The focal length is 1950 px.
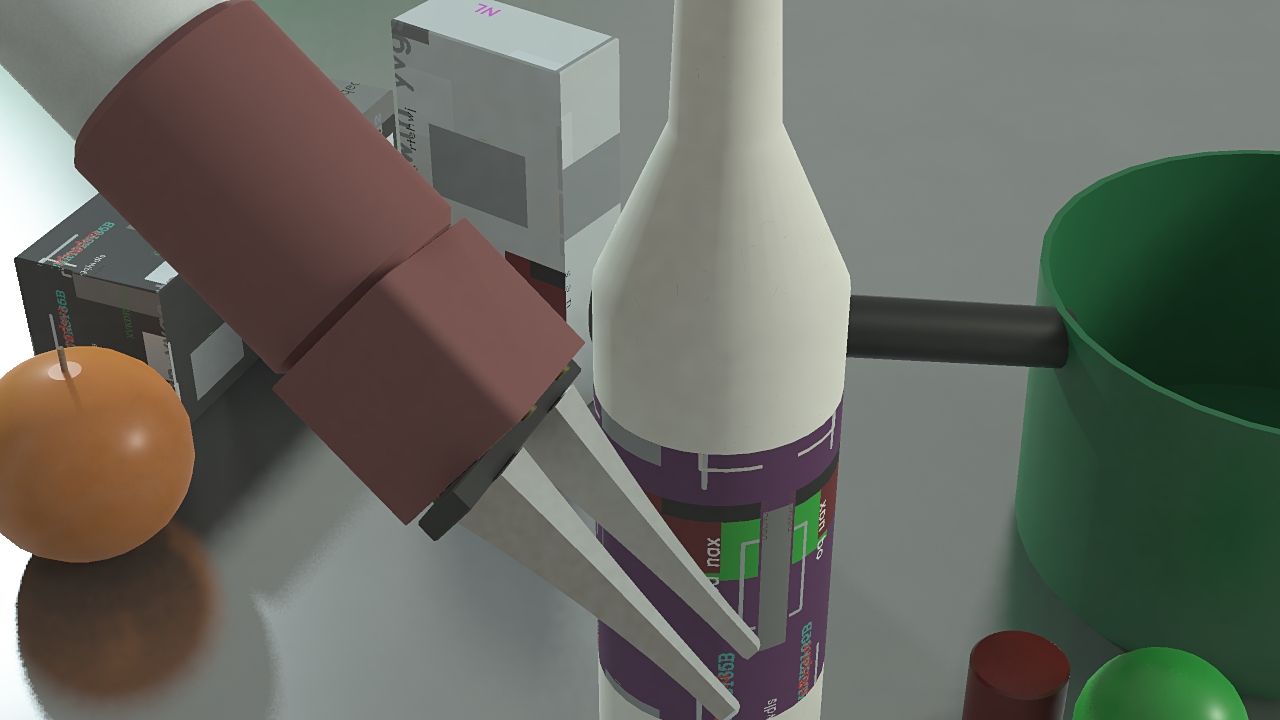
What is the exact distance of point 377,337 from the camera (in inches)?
17.58

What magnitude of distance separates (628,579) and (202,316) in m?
0.397

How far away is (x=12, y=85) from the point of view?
108.9cm

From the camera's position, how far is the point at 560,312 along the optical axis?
0.799 meters

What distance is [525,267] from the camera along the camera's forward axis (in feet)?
2.622

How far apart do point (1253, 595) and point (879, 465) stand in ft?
0.588

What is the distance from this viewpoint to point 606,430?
583 mm

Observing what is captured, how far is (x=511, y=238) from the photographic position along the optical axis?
79.6 centimetres

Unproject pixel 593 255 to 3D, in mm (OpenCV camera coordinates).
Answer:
(-19, -43, 800)

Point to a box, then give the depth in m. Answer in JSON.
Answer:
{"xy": [517, 139], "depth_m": 0.766}

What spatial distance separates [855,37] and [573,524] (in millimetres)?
727

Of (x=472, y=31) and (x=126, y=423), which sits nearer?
(x=126, y=423)

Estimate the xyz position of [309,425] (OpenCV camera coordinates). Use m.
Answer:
(-0.077, 0.015, 0.457)

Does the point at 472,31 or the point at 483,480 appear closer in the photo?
the point at 483,480

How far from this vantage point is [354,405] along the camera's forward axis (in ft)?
1.484

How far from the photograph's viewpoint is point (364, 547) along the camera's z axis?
0.761m

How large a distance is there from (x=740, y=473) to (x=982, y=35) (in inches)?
25.18

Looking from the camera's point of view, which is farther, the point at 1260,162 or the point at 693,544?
the point at 1260,162
